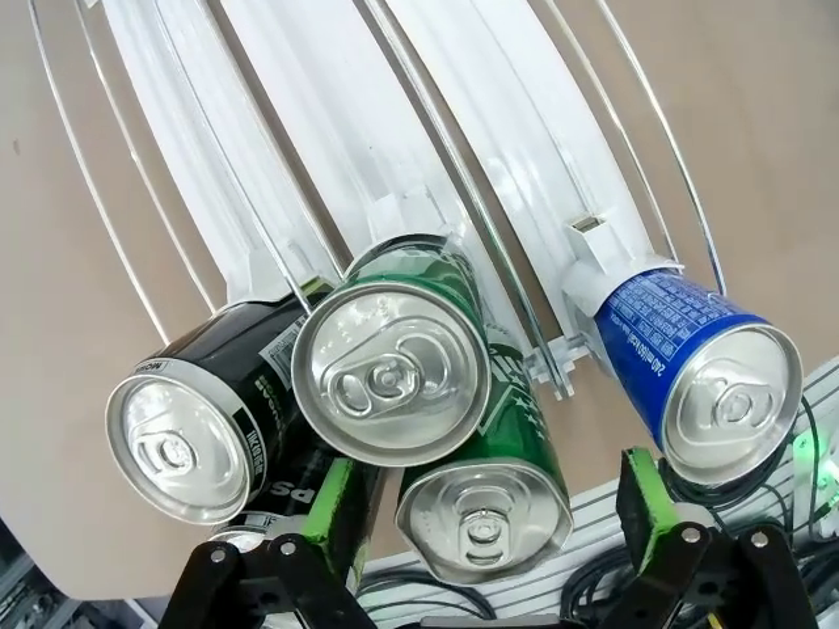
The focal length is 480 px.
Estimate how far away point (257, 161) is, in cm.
23.6
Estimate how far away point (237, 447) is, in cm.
12.3
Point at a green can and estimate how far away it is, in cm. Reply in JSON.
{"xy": [391, 359], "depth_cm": 11.6}
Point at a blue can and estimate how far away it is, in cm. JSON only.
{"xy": [709, 374], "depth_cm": 11.1}
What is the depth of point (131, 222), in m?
0.26
